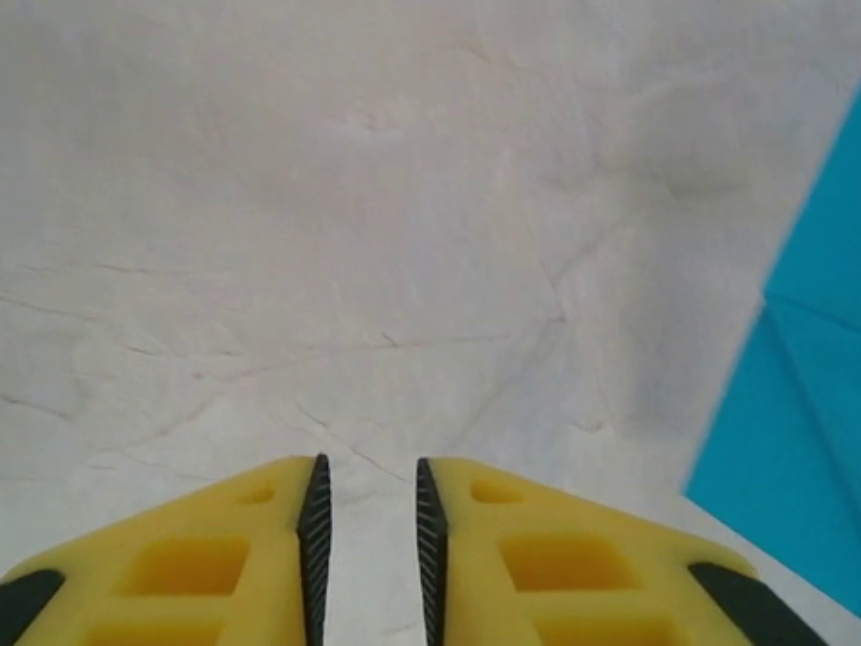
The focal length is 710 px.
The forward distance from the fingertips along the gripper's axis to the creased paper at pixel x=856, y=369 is 13.6 cm.
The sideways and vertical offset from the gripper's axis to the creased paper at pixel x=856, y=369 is 17.6 cm to the right and 8.5 cm down.
